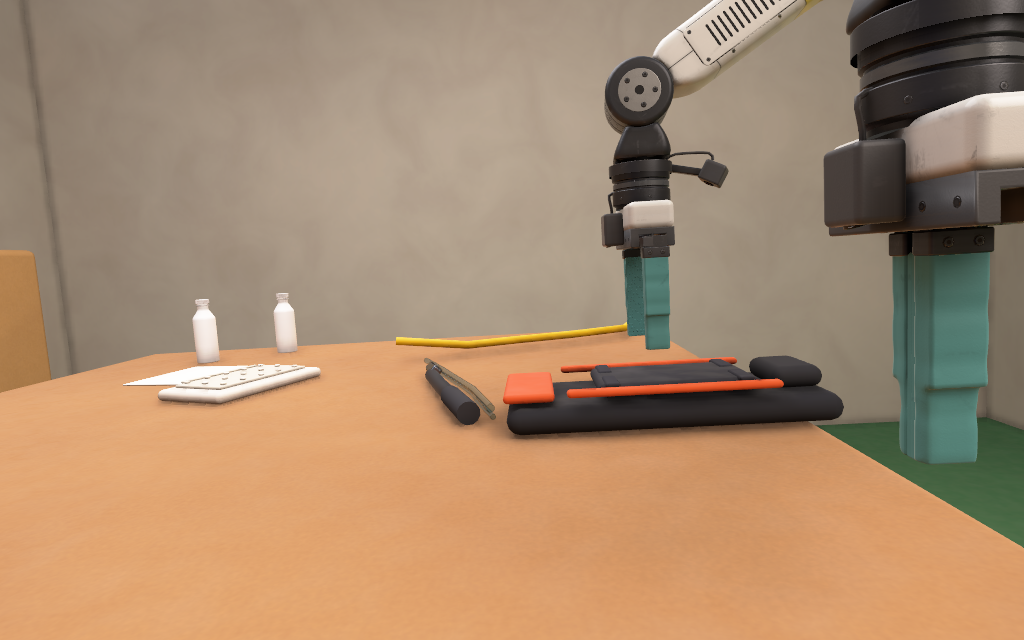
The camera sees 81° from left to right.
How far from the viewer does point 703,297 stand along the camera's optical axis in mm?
2957

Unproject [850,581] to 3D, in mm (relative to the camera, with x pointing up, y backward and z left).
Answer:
(-142, -327, -184)

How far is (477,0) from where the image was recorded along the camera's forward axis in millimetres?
2856

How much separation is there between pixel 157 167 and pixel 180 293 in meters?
0.632

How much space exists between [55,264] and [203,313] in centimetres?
237.5

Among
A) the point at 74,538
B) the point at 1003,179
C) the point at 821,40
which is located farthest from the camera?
the point at 821,40

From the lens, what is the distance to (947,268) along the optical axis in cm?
26.2

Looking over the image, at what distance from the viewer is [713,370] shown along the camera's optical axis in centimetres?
67.9

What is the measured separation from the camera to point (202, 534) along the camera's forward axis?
43.8 centimetres

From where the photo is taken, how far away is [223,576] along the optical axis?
1.228 ft

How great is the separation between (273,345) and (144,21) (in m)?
1.686

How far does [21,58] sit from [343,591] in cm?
370.5

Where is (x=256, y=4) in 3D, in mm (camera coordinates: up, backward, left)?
(1519, -2894, 1230)

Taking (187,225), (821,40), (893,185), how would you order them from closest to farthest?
(893,185), (821,40), (187,225)

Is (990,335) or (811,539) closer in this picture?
(811,539)

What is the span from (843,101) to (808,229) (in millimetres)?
614

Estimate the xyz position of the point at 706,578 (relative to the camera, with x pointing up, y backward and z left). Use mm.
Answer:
(-146, -339, -110)

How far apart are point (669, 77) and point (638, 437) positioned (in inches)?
14.75

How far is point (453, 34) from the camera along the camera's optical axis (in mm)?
2875

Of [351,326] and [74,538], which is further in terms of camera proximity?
[351,326]

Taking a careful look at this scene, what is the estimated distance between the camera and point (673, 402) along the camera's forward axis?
62.5 cm

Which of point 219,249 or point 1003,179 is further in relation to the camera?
point 219,249

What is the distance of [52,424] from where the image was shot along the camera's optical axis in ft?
2.705
